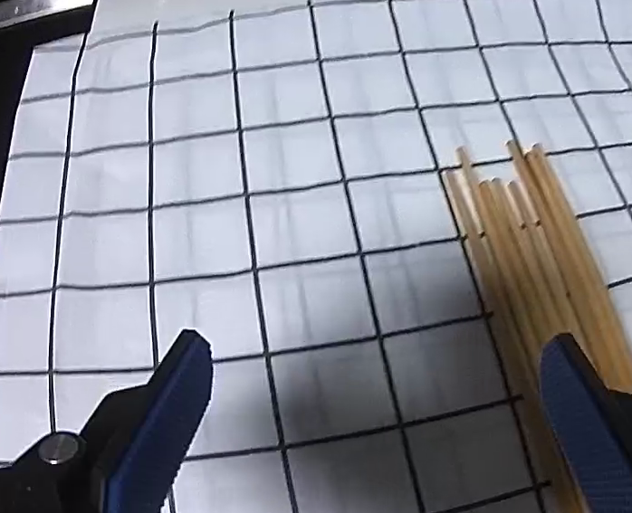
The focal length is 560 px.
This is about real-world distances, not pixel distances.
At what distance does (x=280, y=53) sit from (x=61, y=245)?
0.157m

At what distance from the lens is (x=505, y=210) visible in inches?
10.01

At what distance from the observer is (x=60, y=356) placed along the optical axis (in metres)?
0.223

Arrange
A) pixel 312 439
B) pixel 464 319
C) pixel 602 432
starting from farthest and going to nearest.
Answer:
pixel 464 319, pixel 312 439, pixel 602 432

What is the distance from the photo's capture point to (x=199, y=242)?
0.252m

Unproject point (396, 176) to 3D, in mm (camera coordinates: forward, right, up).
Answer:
(267, 39, 39)

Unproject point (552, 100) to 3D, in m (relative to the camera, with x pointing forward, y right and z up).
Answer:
(0.288, 0.135, 0.088)

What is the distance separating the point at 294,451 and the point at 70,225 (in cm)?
14.9

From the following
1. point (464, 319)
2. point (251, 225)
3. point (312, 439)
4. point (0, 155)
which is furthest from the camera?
point (0, 155)

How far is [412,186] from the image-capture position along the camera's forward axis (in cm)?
26.5

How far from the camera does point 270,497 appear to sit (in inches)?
7.98

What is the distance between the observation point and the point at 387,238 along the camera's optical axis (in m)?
0.253

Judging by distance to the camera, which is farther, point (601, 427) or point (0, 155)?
point (0, 155)

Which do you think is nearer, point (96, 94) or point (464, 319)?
point (464, 319)

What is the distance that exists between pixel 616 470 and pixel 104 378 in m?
0.202

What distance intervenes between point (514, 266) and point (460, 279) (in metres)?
0.026

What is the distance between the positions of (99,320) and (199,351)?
140mm

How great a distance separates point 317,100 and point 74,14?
0.652 feet

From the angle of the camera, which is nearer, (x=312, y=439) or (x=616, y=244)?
(x=312, y=439)

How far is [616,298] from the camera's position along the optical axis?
23.5 centimetres

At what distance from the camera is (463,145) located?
10.82 inches

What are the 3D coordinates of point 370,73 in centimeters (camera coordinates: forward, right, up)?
(29.3, 2.9, 10.0)

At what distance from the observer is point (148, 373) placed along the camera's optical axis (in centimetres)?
22.5
